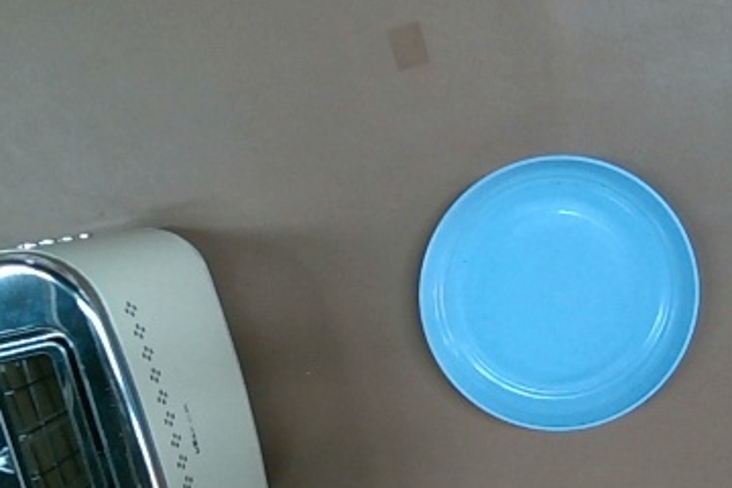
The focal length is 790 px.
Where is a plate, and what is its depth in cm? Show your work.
Location: (560, 267)
Endpoints: (419, 292), (698, 292)
Span in the image = 698 - 419 = 279 px
Real span ≈ 19.9 cm
Distance = focal length * real span / span in the image = 790 * 19.9 / 279 = 56.3 cm
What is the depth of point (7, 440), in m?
0.41
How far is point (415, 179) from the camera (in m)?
0.57
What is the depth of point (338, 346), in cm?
59.0
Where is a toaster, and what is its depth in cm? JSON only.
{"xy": [45, 403], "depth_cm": 43.5}
